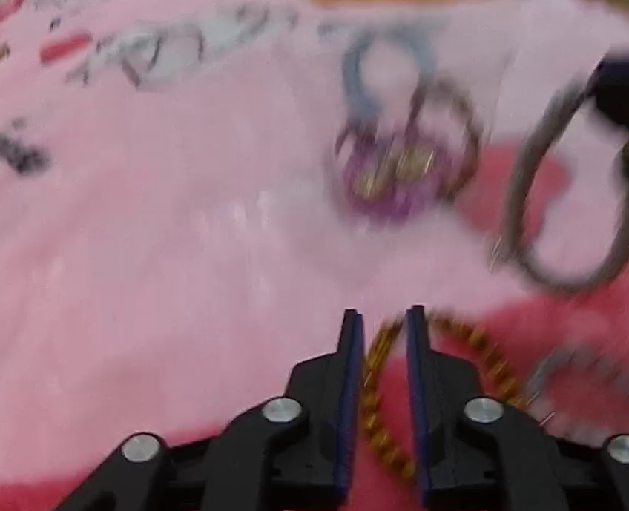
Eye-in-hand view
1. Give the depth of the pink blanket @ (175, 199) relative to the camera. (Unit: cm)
24.4 centimeters
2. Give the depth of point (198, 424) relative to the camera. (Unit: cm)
15.5 centimeters
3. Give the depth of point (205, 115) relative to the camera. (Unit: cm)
30.7 centimeters
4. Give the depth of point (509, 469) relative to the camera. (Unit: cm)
6.2 centimeters
